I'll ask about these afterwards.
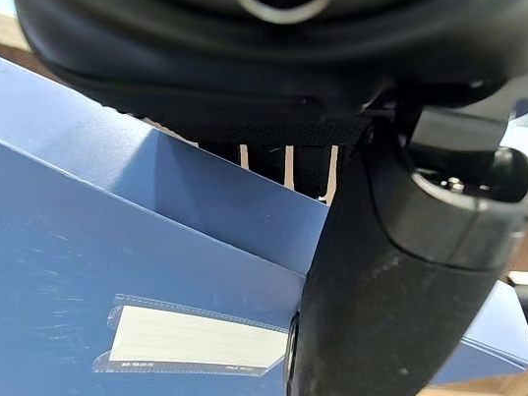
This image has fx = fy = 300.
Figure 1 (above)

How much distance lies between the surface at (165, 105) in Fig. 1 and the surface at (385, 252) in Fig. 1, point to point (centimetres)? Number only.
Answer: 6.4
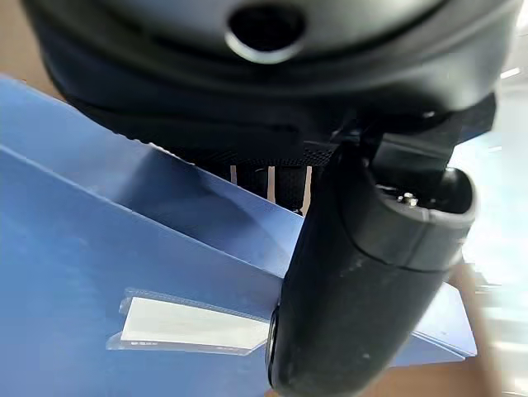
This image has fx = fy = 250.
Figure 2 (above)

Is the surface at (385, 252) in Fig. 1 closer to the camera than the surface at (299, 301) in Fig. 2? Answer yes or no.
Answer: Yes.
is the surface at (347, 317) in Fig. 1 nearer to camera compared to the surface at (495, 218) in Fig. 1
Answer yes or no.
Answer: No.
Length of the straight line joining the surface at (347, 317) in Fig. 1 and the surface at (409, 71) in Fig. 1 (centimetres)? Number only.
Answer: 6.8
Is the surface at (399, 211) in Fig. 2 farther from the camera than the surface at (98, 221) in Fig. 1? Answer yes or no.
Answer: No.
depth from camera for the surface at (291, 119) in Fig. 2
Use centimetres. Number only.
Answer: 6.5
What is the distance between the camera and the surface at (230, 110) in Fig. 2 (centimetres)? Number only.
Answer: 6.3
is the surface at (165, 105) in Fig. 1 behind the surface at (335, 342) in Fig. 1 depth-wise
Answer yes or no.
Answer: No.
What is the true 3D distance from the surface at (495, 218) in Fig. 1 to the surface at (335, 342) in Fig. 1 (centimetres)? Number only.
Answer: 6.0
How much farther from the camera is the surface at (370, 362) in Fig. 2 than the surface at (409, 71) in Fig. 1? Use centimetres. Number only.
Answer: 3.6
